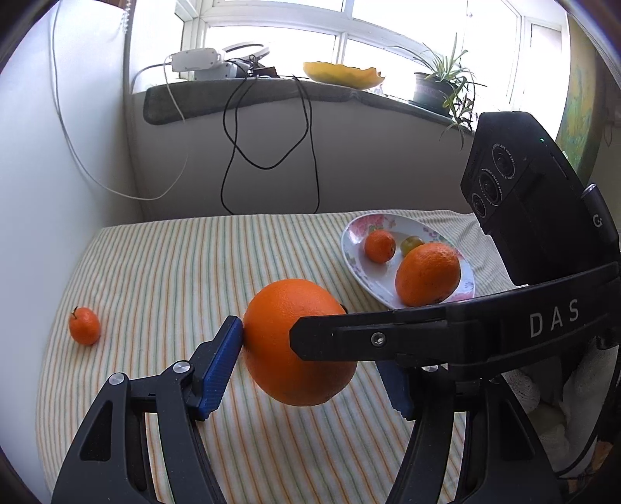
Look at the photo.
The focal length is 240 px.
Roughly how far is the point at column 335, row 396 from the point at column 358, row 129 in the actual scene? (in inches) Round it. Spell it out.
Twenty inches
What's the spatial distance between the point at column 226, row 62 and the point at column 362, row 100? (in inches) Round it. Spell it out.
Twelve inches
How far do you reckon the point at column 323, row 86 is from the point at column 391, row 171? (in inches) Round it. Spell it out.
Eleven inches
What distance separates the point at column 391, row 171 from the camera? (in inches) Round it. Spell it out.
Twenty-two inches
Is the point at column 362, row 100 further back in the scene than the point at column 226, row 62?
Yes
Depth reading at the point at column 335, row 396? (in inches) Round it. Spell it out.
Six inches
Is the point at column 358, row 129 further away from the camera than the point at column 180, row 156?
Yes
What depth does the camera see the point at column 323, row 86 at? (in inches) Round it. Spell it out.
Fifteen inches
